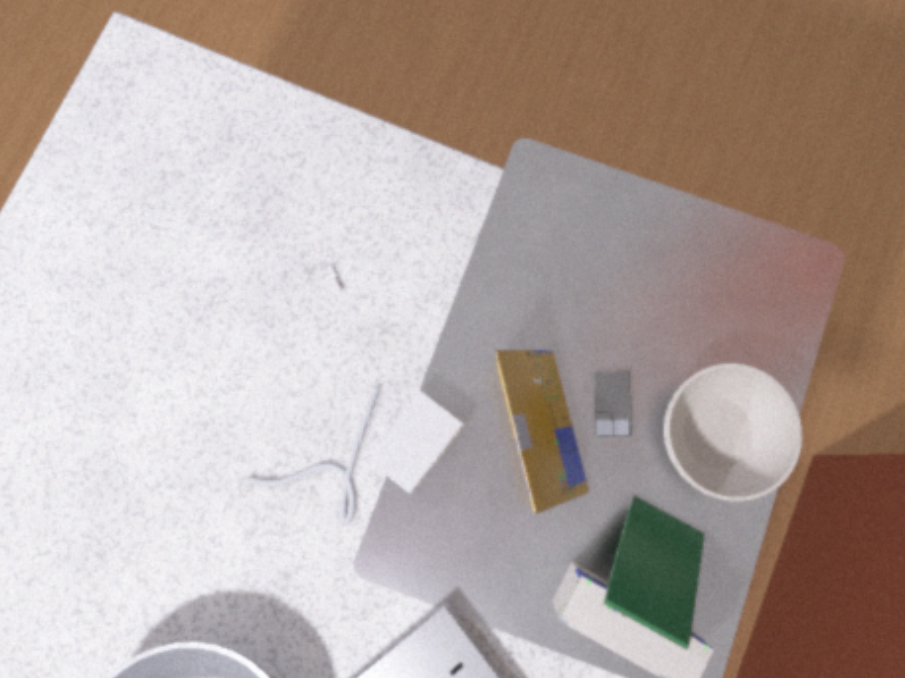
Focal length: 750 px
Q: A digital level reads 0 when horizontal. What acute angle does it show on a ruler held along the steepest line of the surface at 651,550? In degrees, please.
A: approximately 49 degrees
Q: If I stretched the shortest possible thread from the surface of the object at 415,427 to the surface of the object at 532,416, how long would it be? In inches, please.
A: approximately 1.4 inches
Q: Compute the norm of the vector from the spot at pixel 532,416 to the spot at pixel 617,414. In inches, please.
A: approximately 3.3 inches
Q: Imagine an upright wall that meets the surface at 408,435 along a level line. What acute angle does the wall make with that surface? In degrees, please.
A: approximately 90 degrees
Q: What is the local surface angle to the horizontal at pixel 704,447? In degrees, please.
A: approximately 1 degree
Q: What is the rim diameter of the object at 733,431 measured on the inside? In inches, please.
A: approximately 3.8 inches
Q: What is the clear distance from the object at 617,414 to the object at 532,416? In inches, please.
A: approximately 0.6 inches
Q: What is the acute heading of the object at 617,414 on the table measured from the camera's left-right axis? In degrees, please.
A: approximately 90 degrees
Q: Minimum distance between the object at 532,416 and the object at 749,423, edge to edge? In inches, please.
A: approximately 2.7 inches
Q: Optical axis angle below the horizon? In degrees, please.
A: approximately 80 degrees
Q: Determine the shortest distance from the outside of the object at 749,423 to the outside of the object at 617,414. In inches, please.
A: approximately 1.1 inches
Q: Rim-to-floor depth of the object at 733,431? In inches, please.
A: approximately 1.6 inches
